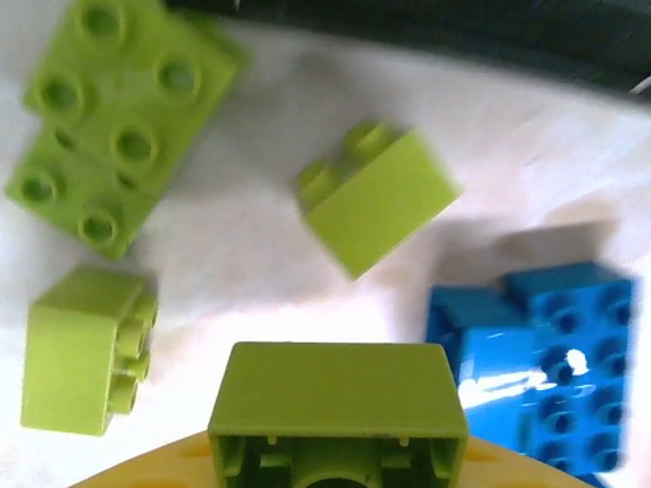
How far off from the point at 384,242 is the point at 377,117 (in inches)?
1.64

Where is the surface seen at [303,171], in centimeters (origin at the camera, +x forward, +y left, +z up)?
(13.7, 0.6, 1.9)

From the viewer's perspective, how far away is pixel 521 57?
11.0 centimetres

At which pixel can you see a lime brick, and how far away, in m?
(336, 402), 0.070 m

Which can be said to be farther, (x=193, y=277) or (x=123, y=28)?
(x=193, y=277)

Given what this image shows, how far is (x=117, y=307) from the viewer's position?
12.4cm

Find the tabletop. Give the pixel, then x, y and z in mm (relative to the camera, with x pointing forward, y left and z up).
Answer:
[249,229], at (146, 21, 4)

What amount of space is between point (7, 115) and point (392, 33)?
3.85 inches

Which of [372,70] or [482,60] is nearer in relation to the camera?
[482,60]

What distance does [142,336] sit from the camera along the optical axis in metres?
0.13

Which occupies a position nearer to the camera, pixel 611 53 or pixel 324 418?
pixel 324 418

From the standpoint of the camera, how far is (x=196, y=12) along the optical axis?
106mm

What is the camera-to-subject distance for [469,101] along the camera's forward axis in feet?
0.47

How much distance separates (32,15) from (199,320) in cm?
8.8

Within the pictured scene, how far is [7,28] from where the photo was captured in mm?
128

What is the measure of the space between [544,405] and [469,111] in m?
0.09

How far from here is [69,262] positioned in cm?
14.4

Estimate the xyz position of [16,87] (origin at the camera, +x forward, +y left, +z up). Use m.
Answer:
(0.131, 0.077, 0.039)

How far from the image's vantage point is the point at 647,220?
6.22 inches
